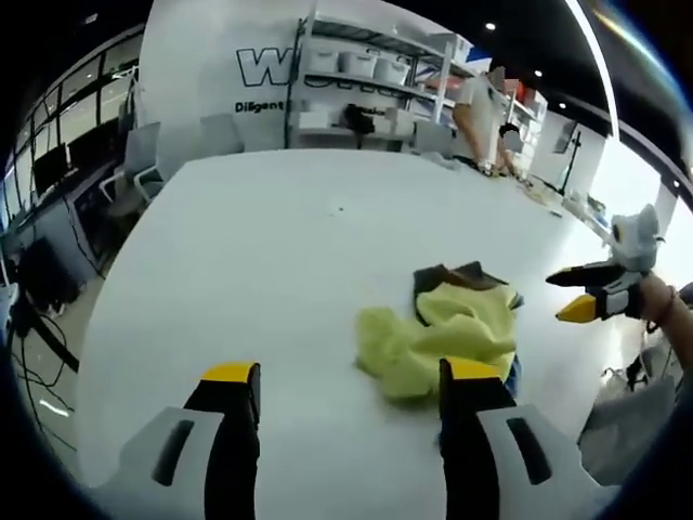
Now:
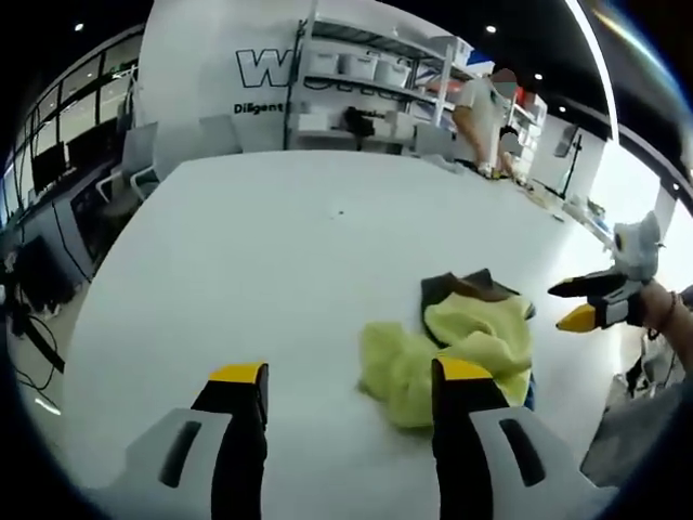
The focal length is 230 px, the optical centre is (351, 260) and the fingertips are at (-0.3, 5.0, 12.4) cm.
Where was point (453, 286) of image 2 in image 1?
[444, 277]
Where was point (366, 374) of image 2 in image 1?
[362, 353]
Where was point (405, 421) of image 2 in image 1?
[397, 394]
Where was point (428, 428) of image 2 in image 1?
[418, 403]
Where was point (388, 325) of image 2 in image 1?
[380, 310]
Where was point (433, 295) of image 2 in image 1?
[425, 284]
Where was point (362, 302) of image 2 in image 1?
[358, 291]
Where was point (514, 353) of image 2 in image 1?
[496, 335]
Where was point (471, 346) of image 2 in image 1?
[453, 326]
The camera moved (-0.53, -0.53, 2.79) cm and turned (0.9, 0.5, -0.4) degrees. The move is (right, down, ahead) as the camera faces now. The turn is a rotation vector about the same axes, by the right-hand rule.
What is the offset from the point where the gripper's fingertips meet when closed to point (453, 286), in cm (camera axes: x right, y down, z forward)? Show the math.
Match in image 1: (444, 277)
Lens distortion: too large to triangulate
Depth by eye ≈ 27.9 cm
Right of the camera ≈ 13.3 cm
Down from the camera ≈ 3.5 cm
Offset = (right, down, depth) - fingertips = (13.3, 3.5, 27.9) - (-0.3, 5.0, 12.4) = (13.6, -1.5, 15.5) cm
Between the fingers? no
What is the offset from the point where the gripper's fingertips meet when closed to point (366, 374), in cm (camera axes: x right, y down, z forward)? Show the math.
Match in image 1: (362, 353)
Lens distortion: too large to triangulate
Depth by eye ≈ 18.7 cm
Right of the camera ≈ 1.3 cm
Down from the camera ≈ 10.2 cm
Offset = (right, down, depth) - fingertips = (1.3, 10.2, 18.7) - (-0.3, 5.0, 12.4) = (1.6, 5.2, 6.3) cm
Between the fingers? no
